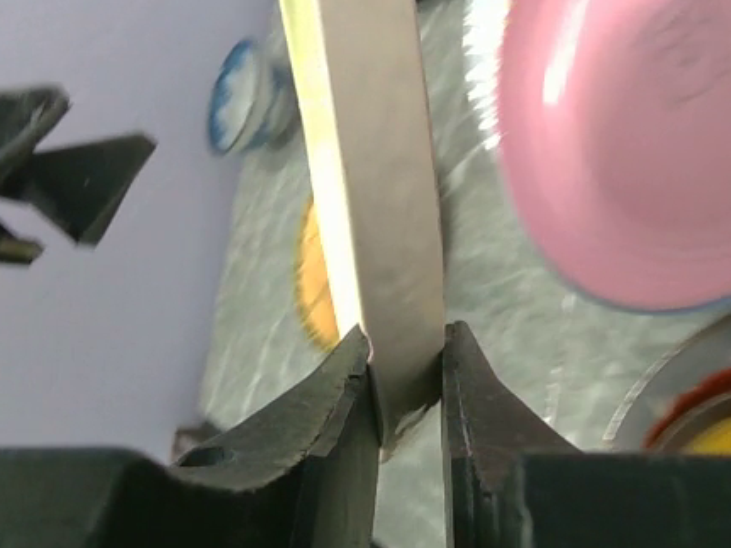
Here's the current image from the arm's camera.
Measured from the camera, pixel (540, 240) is twenty-nine centimetres away.
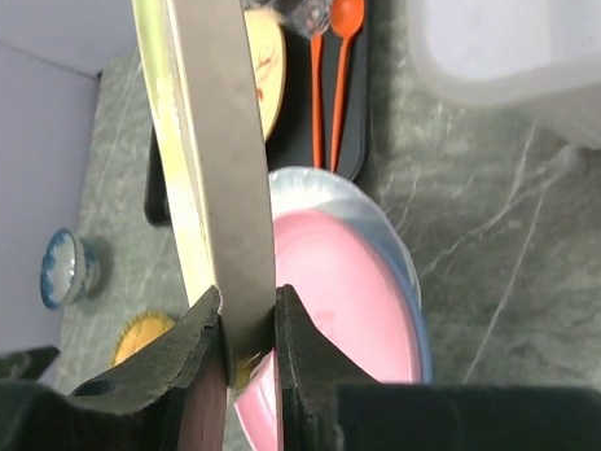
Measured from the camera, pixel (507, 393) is three centimetres away.
